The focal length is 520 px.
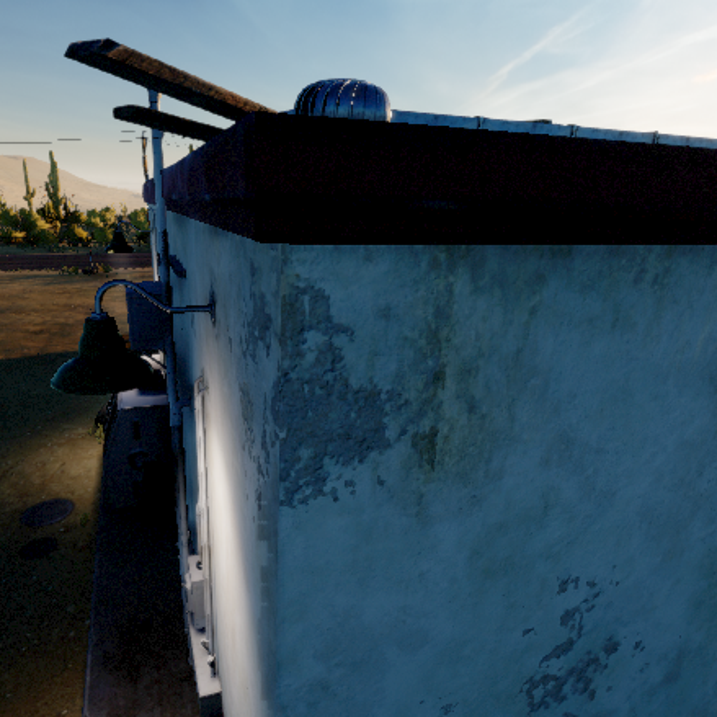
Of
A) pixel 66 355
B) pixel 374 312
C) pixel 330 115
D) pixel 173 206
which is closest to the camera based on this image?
pixel 374 312

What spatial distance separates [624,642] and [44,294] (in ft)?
83.0

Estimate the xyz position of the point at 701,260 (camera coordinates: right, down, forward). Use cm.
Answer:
(109, -31, 183)

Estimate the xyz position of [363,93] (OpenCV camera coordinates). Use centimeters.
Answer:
(1, -153, 315)

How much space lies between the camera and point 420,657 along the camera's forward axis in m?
1.88

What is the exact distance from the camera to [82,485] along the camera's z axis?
7.51m

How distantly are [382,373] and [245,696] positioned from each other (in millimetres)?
1848

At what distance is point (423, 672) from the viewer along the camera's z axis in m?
1.91

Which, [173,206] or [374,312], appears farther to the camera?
[173,206]

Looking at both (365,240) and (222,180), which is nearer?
(365,240)

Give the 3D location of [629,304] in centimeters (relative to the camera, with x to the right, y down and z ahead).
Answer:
(85, -17, 177)

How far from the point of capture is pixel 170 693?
4263 mm

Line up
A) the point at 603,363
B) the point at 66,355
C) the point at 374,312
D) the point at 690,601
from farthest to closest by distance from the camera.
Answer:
1. the point at 66,355
2. the point at 690,601
3. the point at 603,363
4. the point at 374,312

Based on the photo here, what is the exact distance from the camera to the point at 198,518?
354cm

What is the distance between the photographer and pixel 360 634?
1.73 meters

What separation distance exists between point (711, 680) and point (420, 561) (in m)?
2.12

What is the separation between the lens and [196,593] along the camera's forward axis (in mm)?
3552

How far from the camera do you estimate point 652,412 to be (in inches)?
77.3

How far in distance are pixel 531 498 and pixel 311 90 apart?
284cm

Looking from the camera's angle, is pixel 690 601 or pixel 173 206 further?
pixel 173 206

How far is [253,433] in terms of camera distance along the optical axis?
1720 mm

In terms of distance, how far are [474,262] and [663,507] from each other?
4.59 feet

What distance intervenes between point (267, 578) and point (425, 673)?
74cm
